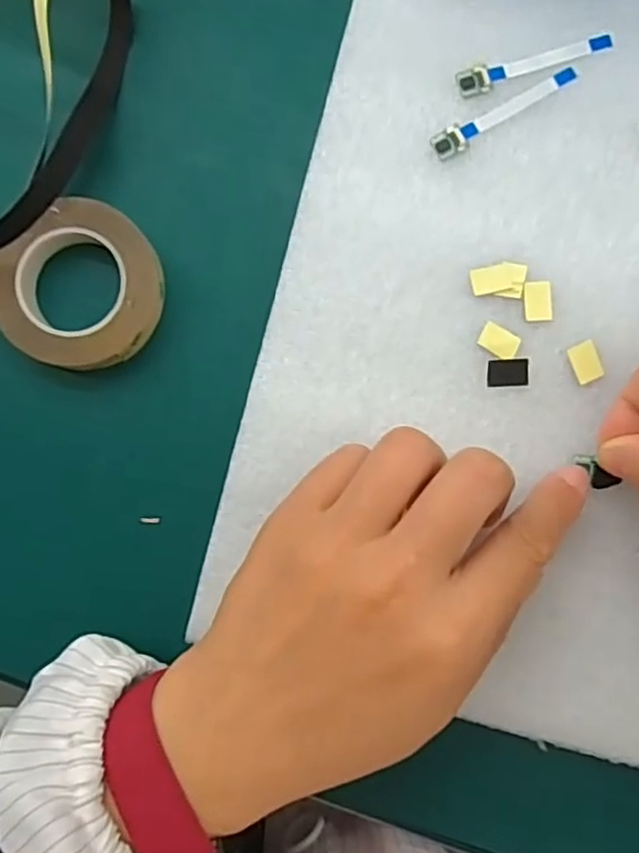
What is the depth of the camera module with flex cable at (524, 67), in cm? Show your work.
Endpoints: (457, 85), (614, 45)
Actual size ≈ 6.1 cm
Size in the image = √((614 - 457)² + (85 - 45)²) = 162 px
Focal length ≈ 670 px
Depth = focal length × actual size / size in the image = 670 × 6.1 / 162 = 25.2 cm
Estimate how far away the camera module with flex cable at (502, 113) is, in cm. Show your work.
Endpoints: (433, 150), (578, 76)
Actual size ≈ 6.1 cm
Size in the image = √((578 - 433)² + (150 - 76)²) = 163 px
Depth = focal length × actual size / size in the image = 670 × 6.1 / 163 = 25.1 cm
